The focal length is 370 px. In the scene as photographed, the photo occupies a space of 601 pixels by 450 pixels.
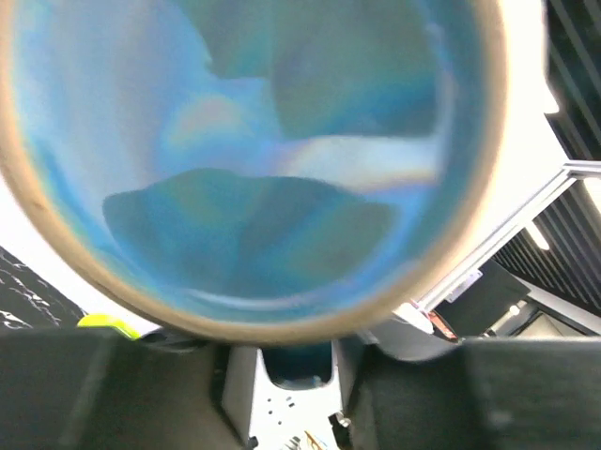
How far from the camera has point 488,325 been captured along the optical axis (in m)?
0.890

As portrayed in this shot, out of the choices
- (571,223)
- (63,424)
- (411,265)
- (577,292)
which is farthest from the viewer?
(577,292)

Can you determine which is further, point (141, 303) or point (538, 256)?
point (538, 256)

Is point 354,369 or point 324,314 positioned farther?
point 354,369

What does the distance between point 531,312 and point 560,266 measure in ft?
2.612

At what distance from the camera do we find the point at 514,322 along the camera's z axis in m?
4.008

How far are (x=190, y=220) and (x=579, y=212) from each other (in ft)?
11.218

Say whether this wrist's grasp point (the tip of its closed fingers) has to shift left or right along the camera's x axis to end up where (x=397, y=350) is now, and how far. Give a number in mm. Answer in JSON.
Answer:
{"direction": "right", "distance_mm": 20}

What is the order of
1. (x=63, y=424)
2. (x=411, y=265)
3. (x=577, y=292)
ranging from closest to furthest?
(x=63, y=424)
(x=411, y=265)
(x=577, y=292)

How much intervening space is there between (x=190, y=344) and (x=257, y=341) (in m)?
0.013

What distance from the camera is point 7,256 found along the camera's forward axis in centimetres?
59.5

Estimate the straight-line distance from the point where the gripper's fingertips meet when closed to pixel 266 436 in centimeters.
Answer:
40.0

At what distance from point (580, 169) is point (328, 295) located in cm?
98.7

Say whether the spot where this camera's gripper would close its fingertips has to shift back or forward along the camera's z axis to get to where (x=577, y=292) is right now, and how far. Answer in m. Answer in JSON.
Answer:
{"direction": "forward", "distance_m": 3.307}

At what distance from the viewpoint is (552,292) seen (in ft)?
12.756

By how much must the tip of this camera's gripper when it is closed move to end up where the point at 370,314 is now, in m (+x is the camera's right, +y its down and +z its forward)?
(0.015, -0.003, -0.079)

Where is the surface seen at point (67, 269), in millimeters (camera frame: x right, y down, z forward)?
(-442, 78, 683)

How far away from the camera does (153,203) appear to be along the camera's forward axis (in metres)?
0.065

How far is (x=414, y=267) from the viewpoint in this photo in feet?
0.214

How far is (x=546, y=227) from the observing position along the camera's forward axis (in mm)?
3233

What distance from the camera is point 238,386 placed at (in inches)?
4.22

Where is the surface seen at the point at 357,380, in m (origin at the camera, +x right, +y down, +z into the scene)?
(0.015, 0.040, 0.095)

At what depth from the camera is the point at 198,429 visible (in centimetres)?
6.8

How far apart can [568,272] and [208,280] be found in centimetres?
414.7

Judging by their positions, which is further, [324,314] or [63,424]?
[324,314]

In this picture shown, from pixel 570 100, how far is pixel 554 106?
0.103 meters

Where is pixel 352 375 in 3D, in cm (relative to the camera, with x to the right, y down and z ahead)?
(1.5, 4.4, 10.8)
